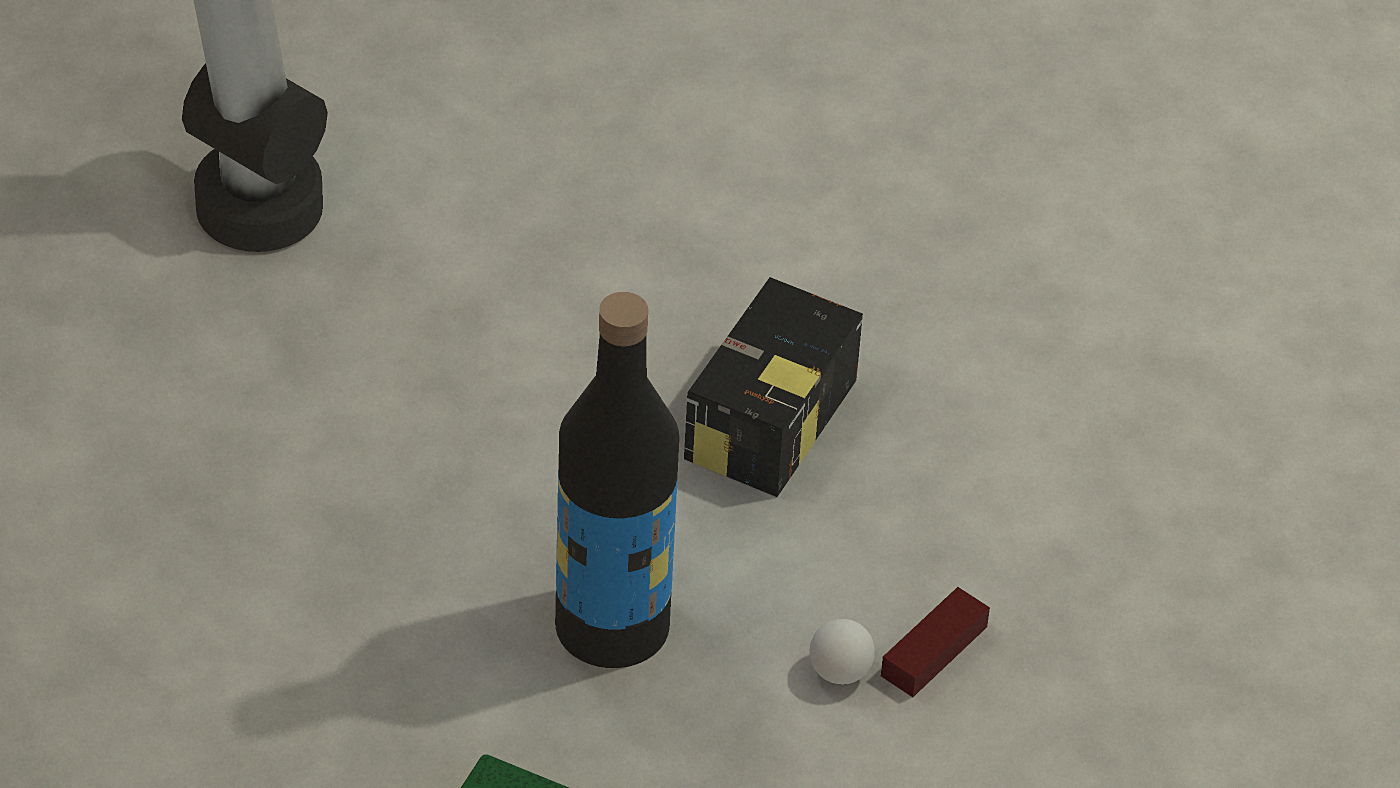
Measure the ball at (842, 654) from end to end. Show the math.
True size ≈ 4.2 cm
Endpoints: (842, 619), (842, 683)
Size in the image = 683 - 619 = 64 px
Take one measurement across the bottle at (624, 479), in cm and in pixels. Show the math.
True size ≈ 7.5 cm
Endpoints: (558, 478), (676, 481)
Size in the image = sqrt((676 - 558)^2 + (481 - 478)^2) = 118 px
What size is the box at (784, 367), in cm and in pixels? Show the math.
True size ≈ 14.3 cm
Endpoints: (714, 471), (829, 301)
Size in the image = sqrt((829 - 714)^2 + (471 - 301)^2) = 205 px
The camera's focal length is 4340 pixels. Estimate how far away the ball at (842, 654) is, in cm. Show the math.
Depth = focal length * true size / size in the image = 4340 * 4.2 / 64 = 284.8 cm
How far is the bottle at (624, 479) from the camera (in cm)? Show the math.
Depth = focal length * true size / size in the image = 4340 * 7.5 / 118 = 275.8 cm
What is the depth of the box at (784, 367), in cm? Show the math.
Depth = focal length * true size / size in the image = 4340 * 14.3 / 205 = 302.7 cm
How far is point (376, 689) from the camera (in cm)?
283.0
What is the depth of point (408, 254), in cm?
309.9
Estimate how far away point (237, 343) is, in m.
3.034
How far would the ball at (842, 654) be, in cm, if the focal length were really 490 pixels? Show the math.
Depth = focal length * true size / size in the image = 490 * 4.2 / 64 = 32.2 cm
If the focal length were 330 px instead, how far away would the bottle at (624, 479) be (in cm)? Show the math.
Depth = focal length * true size / size in the image = 330 * 7.5 / 118 = 21.0 cm
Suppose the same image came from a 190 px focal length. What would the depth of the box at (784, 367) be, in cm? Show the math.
Depth = focal length * true size / size in the image = 190 * 14.3 / 205 = 13.3 cm
